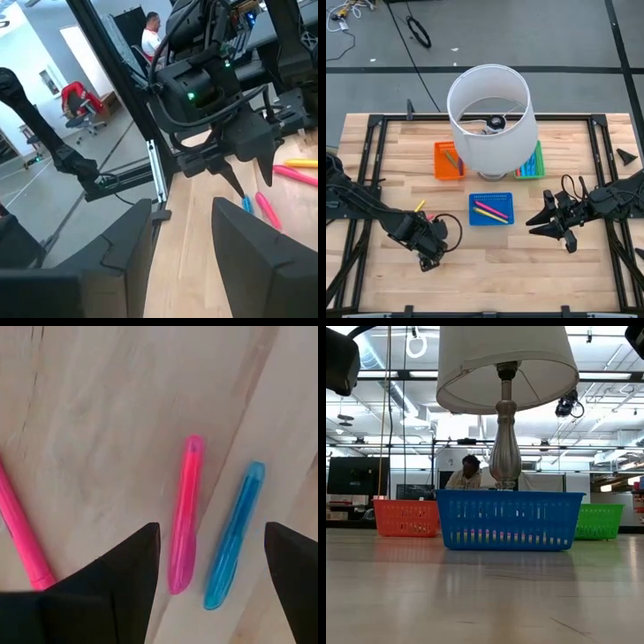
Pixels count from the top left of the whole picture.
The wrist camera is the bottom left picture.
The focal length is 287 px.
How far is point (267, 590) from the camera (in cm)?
17.4
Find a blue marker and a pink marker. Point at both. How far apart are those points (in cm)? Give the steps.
Blue marker: pixel (233, 539), depth ~ 15.8 cm
Pink marker: pixel (184, 529), depth ~ 15.4 cm
Offset across the image ~ 2.8 cm
Depth offset = 15.8 - 15.4 = 0.4 cm
Distance = sqrt(offset across the image**2 + depth offset**2) = sqrt(2.8**2 + 0.4**2) = 2.8 cm
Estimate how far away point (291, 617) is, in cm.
8.5
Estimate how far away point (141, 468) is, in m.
0.152
